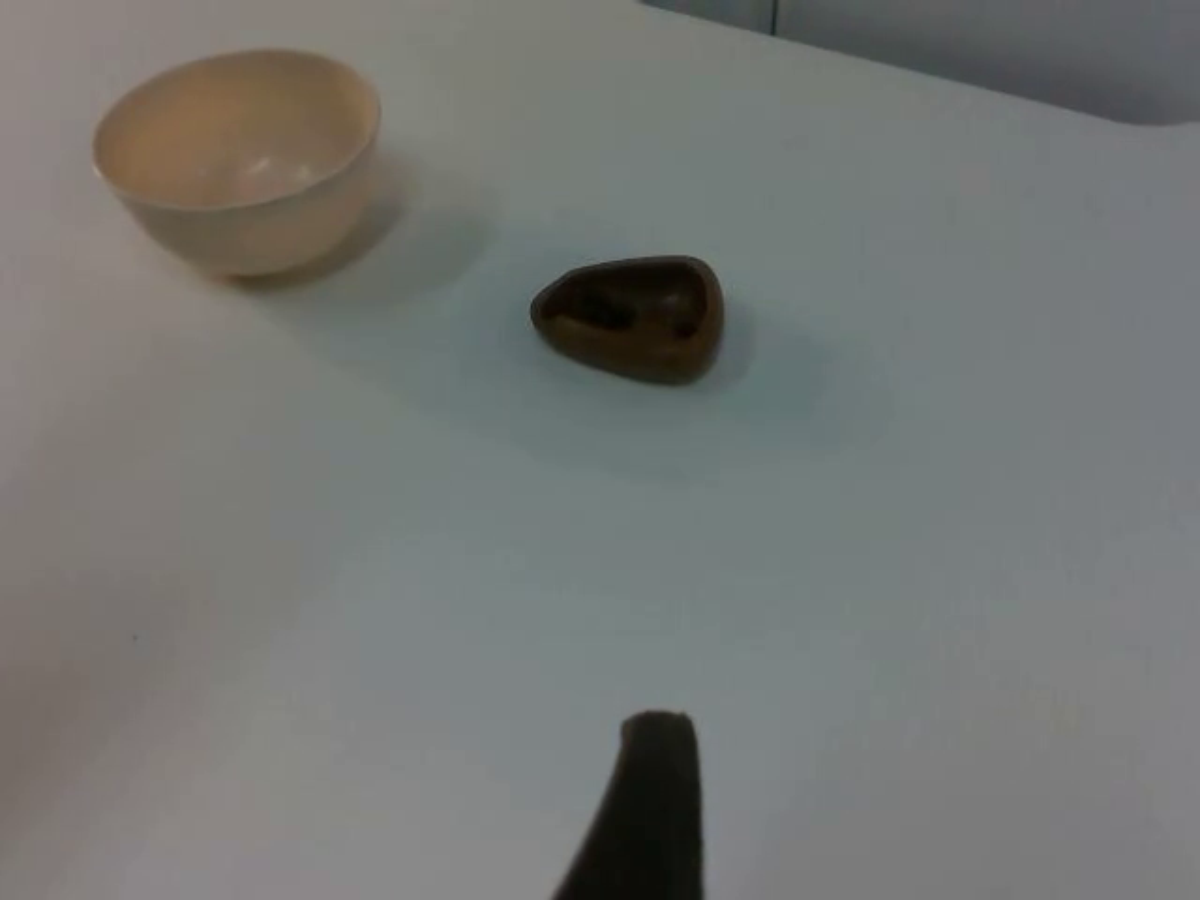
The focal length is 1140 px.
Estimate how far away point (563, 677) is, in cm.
44.2
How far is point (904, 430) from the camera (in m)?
0.522
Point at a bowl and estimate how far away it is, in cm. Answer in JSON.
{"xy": [237, 152], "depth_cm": 65.1}
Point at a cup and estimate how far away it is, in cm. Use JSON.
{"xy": [629, 315], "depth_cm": 57.1}
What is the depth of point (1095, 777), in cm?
40.7
